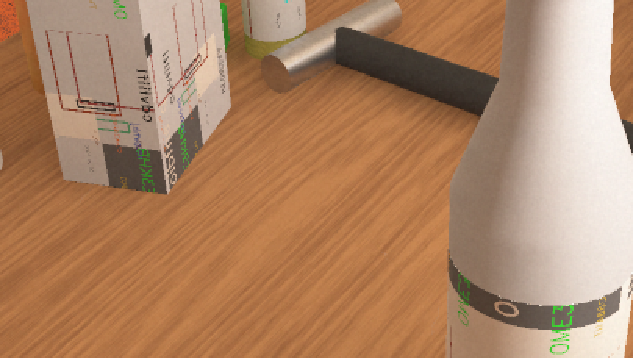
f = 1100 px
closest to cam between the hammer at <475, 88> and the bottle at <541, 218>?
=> bottle
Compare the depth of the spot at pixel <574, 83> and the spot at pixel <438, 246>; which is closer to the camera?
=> spot at pixel <574, 83>
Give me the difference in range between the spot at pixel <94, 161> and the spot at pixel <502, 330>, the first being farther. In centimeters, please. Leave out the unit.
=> 25.9
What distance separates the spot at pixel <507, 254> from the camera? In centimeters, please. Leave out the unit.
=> 34.7
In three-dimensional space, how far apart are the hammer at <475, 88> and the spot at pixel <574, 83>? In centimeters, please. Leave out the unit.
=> 33.5
